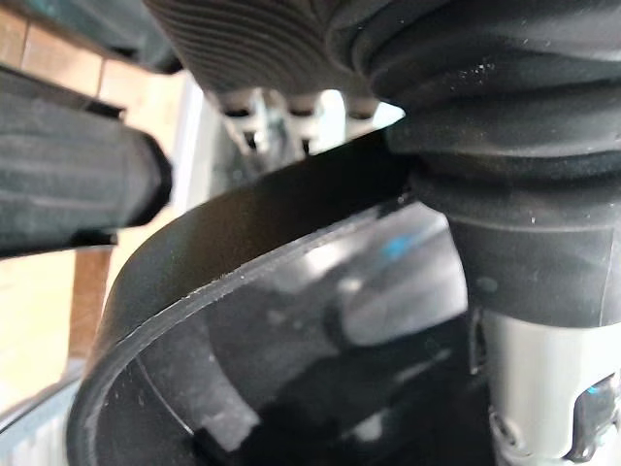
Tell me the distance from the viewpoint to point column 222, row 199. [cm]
approx. 8.2 centimeters
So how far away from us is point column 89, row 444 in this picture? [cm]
approx. 9.0 centimeters
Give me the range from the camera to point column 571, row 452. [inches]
approx. 3.2 inches
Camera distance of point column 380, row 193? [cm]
approx. 7.1 centimeters
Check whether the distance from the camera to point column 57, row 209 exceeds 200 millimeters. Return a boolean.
true
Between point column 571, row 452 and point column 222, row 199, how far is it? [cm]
approx. 12.0 centimeters
